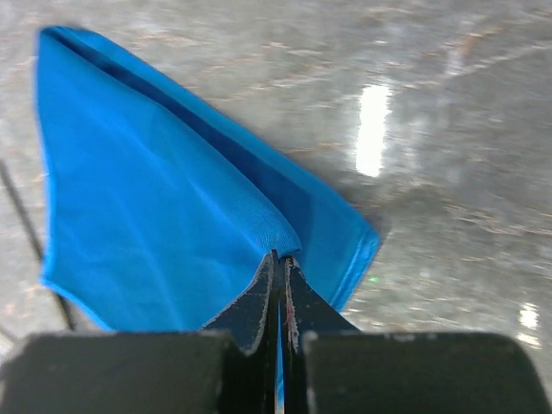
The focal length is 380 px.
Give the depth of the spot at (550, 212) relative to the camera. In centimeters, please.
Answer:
12.9
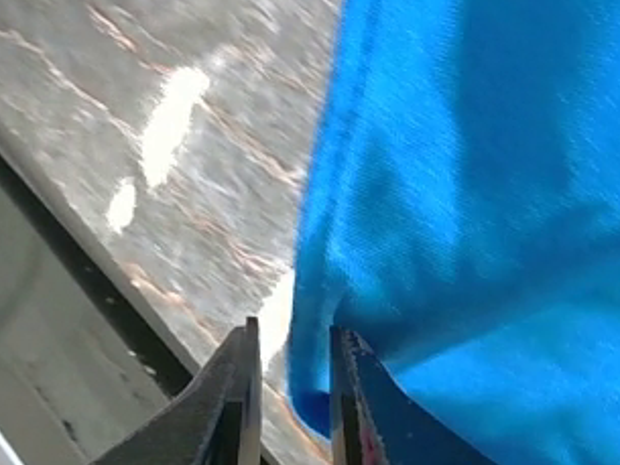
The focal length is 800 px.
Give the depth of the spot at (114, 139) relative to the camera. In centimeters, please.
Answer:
22.0
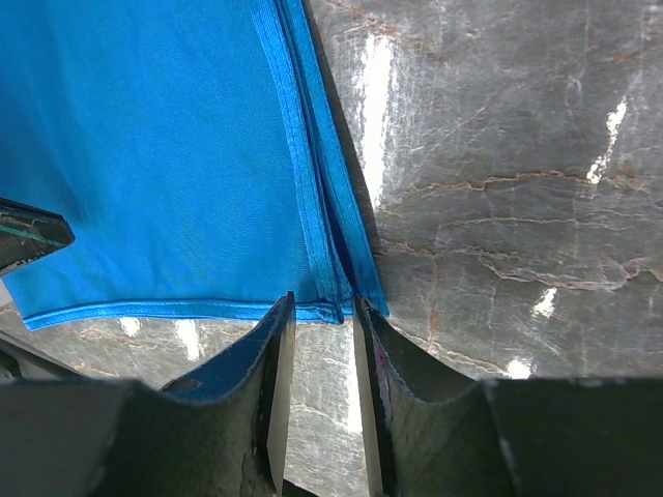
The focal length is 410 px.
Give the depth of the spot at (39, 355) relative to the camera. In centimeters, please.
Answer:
34.3
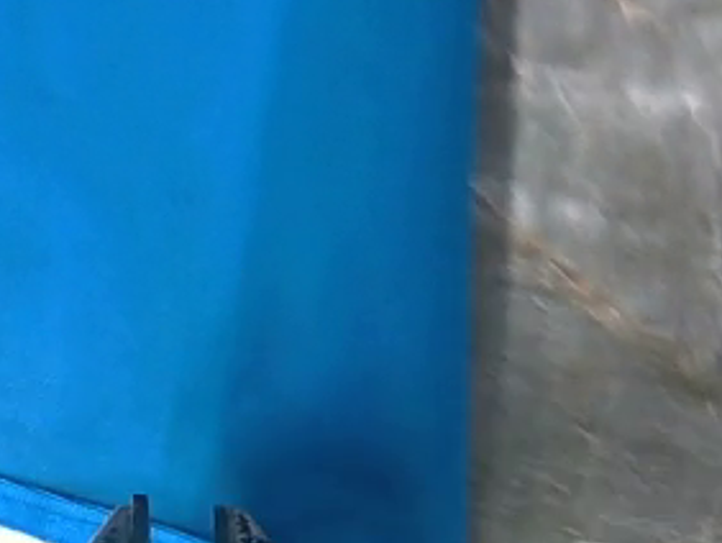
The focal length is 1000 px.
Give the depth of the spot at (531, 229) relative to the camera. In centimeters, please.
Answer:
13.0
